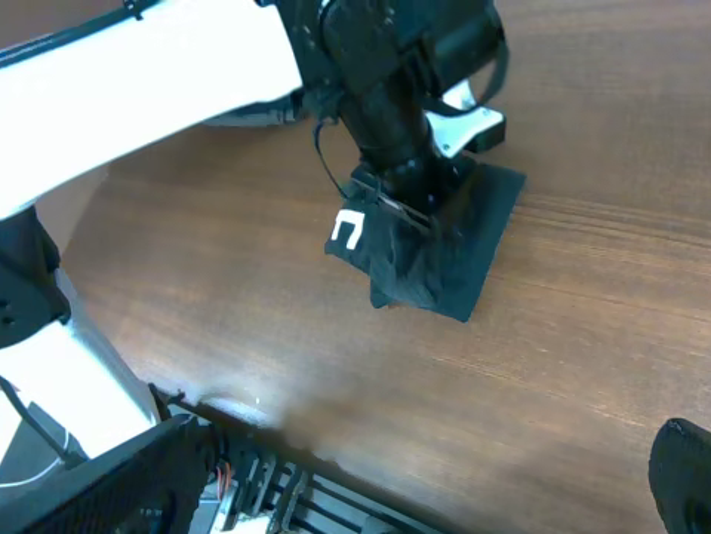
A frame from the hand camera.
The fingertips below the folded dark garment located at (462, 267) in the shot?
Yes.

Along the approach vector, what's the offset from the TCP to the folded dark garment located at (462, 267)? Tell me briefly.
414 millimeters ahead.

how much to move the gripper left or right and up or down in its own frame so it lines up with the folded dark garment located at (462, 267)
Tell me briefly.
Move 35 millimeters right and 153 millimeters down.

